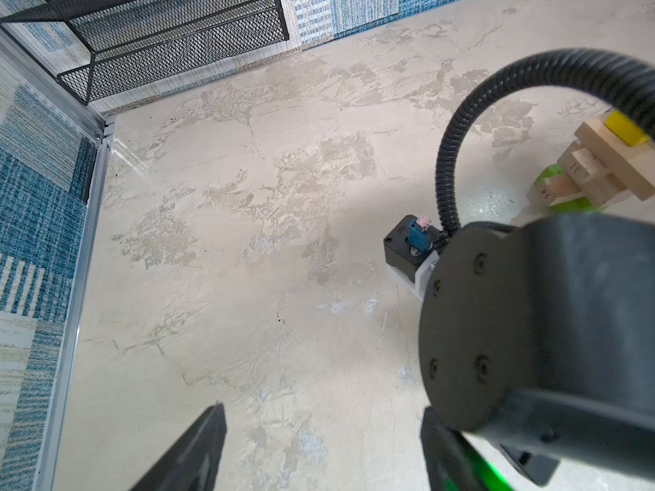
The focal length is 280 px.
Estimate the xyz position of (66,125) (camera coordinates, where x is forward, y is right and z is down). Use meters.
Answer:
(0.498, -0.485, -0.210)

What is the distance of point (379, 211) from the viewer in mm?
350

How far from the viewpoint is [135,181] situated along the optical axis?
1.430 ft

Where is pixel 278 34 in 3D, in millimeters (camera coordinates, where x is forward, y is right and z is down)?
(399, -72, -293)

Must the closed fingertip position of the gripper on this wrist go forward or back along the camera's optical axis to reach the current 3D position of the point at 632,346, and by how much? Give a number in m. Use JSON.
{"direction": "back", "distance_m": 0.048}

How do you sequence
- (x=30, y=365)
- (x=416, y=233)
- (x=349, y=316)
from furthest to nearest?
(x=30, y=365) → (x=349, y=316) → (x=416, y=233)

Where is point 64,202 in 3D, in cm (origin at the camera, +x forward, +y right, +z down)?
(45.6, -44.4, -6.8)

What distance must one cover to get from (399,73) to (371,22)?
169mm

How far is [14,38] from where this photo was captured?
0.409m

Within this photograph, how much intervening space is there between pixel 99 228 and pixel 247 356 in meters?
0.307

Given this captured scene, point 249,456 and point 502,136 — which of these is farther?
point 502,136

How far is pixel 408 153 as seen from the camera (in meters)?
0.380

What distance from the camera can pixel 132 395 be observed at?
0.307m

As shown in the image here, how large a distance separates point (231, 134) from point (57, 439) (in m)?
0.419

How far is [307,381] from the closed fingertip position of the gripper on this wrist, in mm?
208

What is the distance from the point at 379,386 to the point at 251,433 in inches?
5.23

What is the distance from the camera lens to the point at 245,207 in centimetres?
38.3

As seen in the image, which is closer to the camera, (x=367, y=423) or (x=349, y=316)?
(x=367, y=423)

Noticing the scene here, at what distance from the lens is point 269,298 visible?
327 millimetres

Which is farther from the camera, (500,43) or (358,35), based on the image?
(358,35)

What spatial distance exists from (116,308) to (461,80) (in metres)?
0.574

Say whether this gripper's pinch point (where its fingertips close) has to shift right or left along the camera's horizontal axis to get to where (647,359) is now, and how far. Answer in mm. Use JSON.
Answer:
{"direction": "right", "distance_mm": 54}

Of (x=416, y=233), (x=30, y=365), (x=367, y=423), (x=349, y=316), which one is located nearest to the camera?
(x=416, y=233)

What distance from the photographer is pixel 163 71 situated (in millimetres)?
416

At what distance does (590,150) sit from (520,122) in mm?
157

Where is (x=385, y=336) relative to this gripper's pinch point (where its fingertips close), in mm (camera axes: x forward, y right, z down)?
(196, 62, 41)

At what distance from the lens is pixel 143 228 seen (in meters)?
0.396
